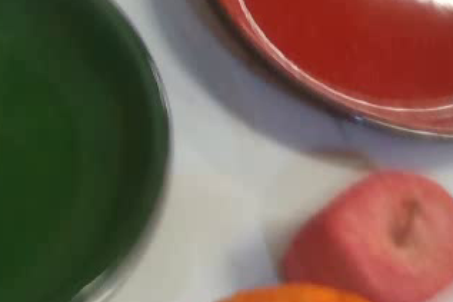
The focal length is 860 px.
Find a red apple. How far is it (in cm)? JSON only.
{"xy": [392, 241], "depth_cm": 34.5}
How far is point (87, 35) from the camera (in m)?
0.400
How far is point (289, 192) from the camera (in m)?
0.416
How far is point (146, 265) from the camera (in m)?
0.389
